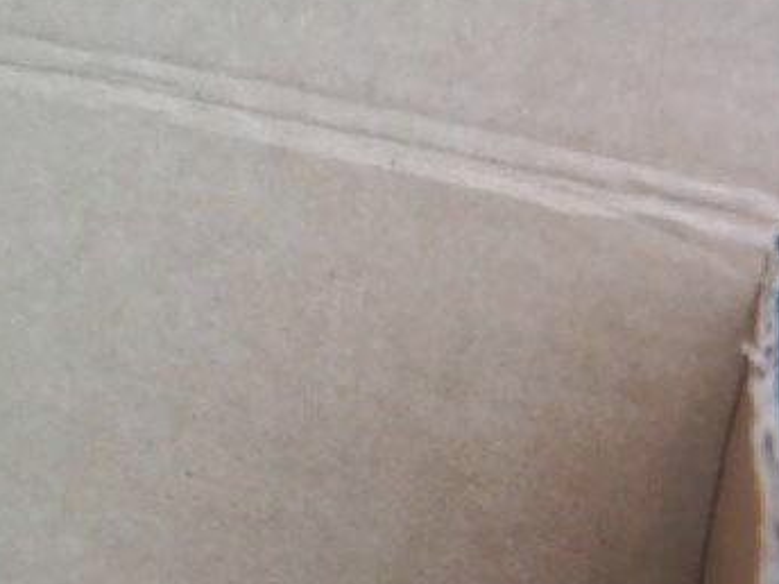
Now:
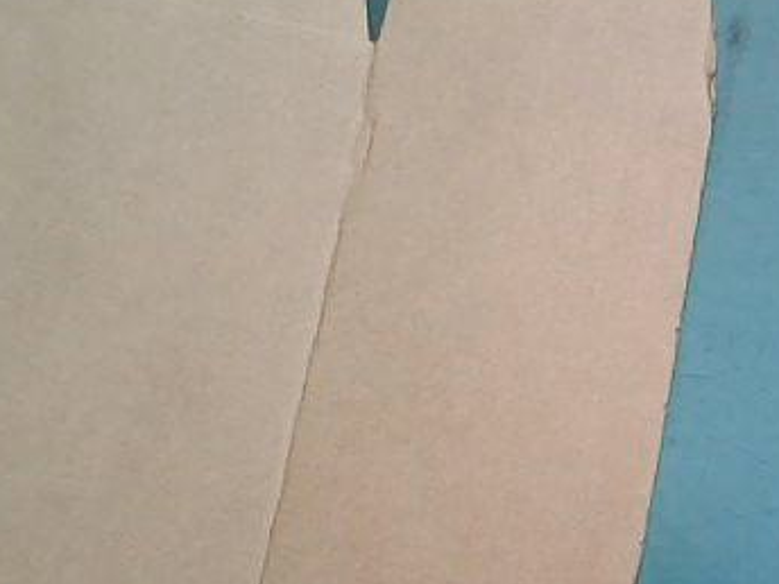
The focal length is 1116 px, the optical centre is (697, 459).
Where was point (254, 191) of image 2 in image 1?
out of view
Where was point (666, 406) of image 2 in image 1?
out of view
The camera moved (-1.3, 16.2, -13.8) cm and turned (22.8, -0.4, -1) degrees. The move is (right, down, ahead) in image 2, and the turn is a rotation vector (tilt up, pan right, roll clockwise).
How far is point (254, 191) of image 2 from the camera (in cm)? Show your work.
Match in image 1: out of view, so can't triangulate
Estimated depth ~ 31.5 cm
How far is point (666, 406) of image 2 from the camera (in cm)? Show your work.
Match in image 1: out of view, so can't triangulate
Estimated depth ~ 30.8 cm
